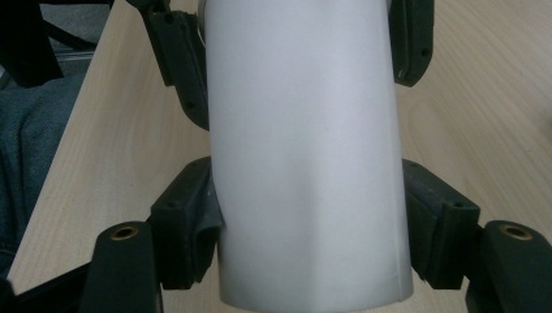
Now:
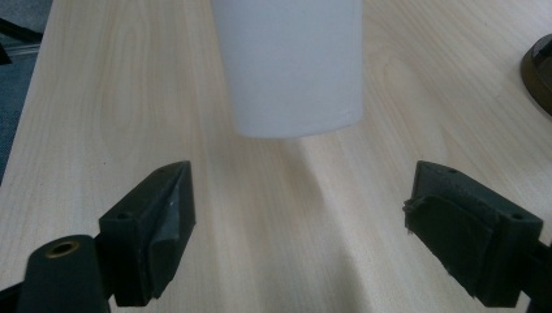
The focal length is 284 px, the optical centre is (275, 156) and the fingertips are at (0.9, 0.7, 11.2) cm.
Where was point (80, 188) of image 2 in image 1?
[106, 207]
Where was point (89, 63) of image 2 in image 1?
[128, 86]
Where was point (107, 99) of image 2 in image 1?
[140, 123]
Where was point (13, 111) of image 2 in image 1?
[58, 123]
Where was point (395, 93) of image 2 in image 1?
[418, 139]
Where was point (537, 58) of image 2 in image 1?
out of view
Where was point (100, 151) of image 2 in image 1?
[129, 173]
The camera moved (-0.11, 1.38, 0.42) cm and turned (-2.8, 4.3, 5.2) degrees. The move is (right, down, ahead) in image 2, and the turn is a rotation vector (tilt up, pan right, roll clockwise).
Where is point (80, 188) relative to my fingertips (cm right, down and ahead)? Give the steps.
Match in image 1: (106, 207)
Lens distortion: small
Without the rotation = (106, 207) rotated by (2.8, -4.3, -5.2) degrees = (83, 212)
Parallax in y = 212 - 188 = 24 px
Pixels from centre = 212 - 156 = 56 px
Depth = (focal length · move down - pixels from centre · move ahead) / parallax = (284 · 1.38 - 56 · 0.42) / 24 = (391.92 - 23.52) / 24 = 368.4 / 24 = 15.3 cm
Right of the camera = (x - centre x) · depth / focal length = (80 - 275) · 15.3 / 284 = -10.5 cm
Down from the camera = (y - centre y) · depth / focal length = (188 - 156) · 15.3 / 284 = 1.7 cm
Offset = (right, down, depth) - fingertips = (-10.5, 1.7, 15.3) - (0.9, 0.7, 11.2) = (-11.4, 1.0, 4.1) cm
If I closed now, would that point be between the fingertips? no
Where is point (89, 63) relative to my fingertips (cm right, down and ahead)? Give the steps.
Match in image 1: (128, 86)
Lens distortion: small
Without the rotation = (128, 86) rotated by (2.8, -4.3, -5.2) degrees = (91, 83)
Parallax in y = 83 - 63 = 20 px
Pixels from centre = 83 - 156 = -73 px
Depth = (focal length · move down - pixels from centre · move ahead) / parallax = (284 · 1.38 - (-73) · 0.42) / 20 = (391.92 - (-30.66)) / 20 = 422.58 / 20 = 21.1 cm
Right of the camera ≈ -14.0 cm
Down from the camera ≈ -7.0 cm
Offset = (right, down, depth) - fingertips = (-14.0, -7.0, 21.1) - (0.9, 0.7, 11.2) = (-14.9, -7.7, 9.9) cm
If I closed now, would that point be between the fingertips? no
